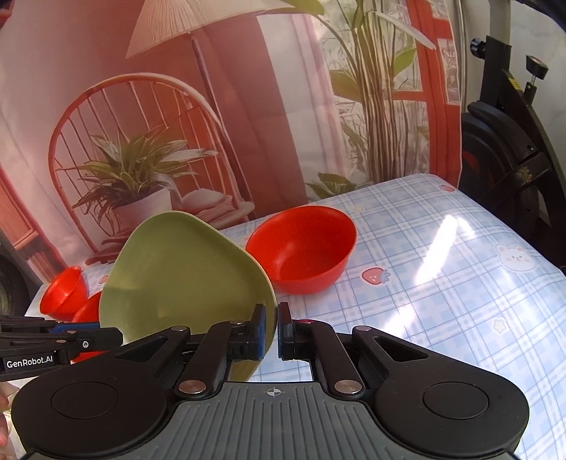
Q: How far back from the lens is the spot at (262,376) (inches)?
A: Roughly 8.7 inches from the viewpoint.
Q: How far back from the lens is the spot at (163,103) (inches)?
A: Roughly 15.1 inches from the viewpoint.
Q: How far back from the lens is the spot at (441,291) (inches)?
A: Roughly 8.9 inches from the viewpoint.
Q: How far back from the lens is the spot at (474,281) (inches)?
A: Roughly 8.6 inches from the viewpoint.
Q: How far back from the lens is the spot at (310,72) (inches)?
A: Roughly 14.9 inches from the viewpoint.
Q: How far back from the lens is the spot at (61,142) (inches)?
A: Roughly 15.0 inches from the viewpoint.
Q: the depth at the spot at (340,109) (inches)?
A: Roughly 16.8 inches.
Q: What's the distance between the spot at (262,376) and the spot at (474,281) (inches)?
A: About 9.3 inches, straight-line.
